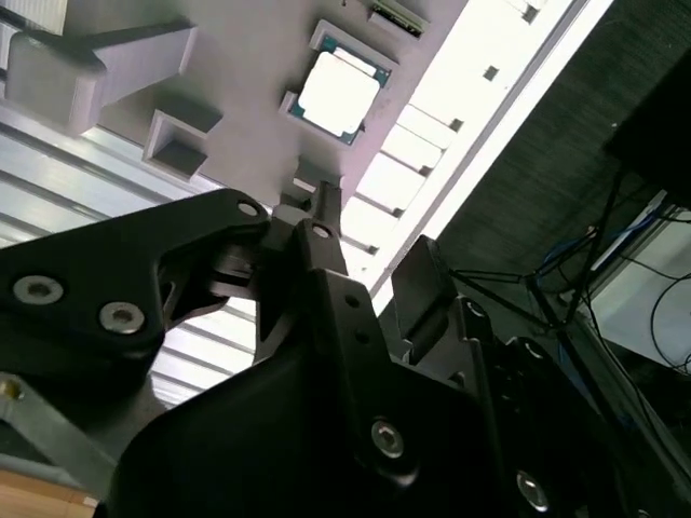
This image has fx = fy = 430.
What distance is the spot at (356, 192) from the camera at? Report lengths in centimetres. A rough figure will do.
33 cm
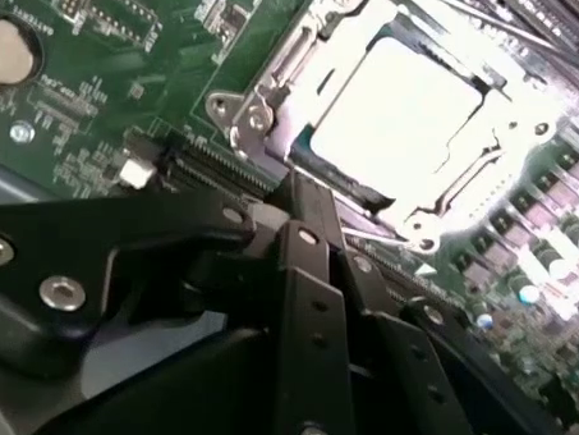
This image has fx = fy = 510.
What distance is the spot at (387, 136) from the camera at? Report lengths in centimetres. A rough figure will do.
17 cm
